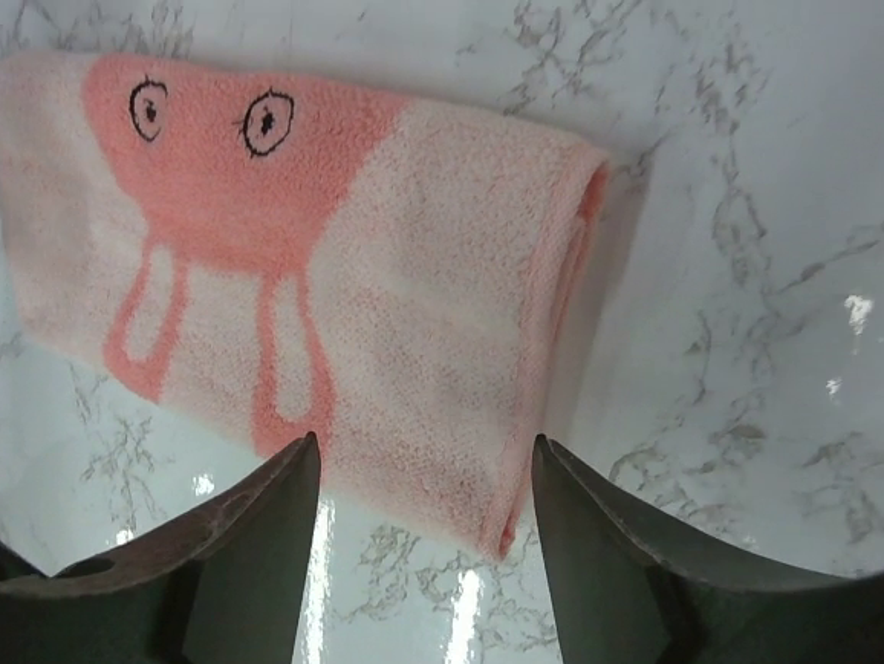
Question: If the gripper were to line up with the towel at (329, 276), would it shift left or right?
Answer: left

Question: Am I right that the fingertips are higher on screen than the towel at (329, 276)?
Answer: no

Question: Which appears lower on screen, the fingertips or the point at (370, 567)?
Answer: the point at (370, 567)

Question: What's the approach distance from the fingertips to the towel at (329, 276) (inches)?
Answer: approx. 2.3 inches

